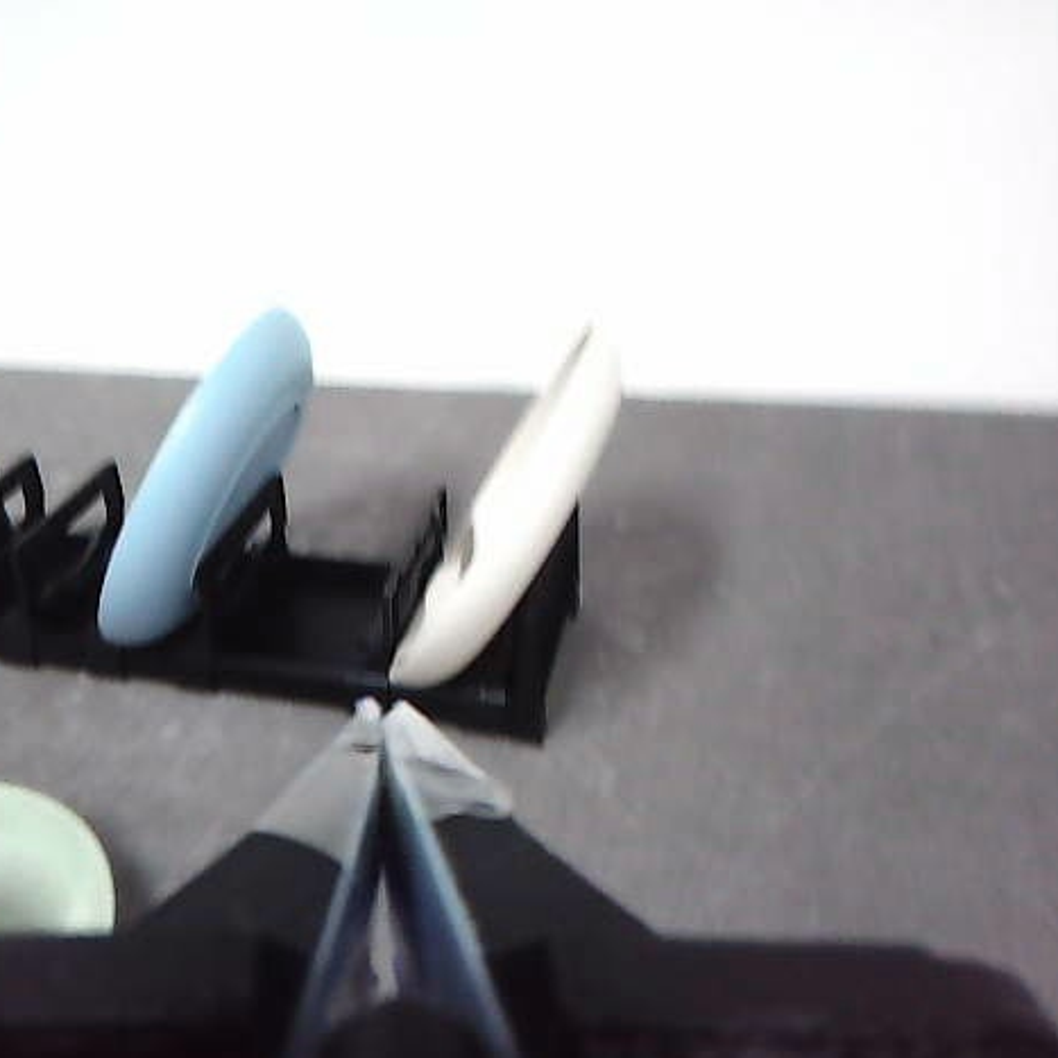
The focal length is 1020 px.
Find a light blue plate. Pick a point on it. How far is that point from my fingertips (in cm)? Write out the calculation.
Where the fingertips would meet: pixel (384, 737), depth ≈ 13.4 cm
Light blue plate: pixel (227, 440), depth ≈ 46.0 cm
Ahead = object depth − fingertip depth = 46.0 − 13.4 = 32.6 cm
Right of the fingertips ≈ -7.1 cm
Down from the fingertips ≈ -7.1 cm
Total distance = √(ahead² + right² + down²) = √(32.6² + (-7.1)² + (-7.1)²) = 34.1 cm
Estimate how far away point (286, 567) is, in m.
0.616
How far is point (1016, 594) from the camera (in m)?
0.554
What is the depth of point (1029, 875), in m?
0.405
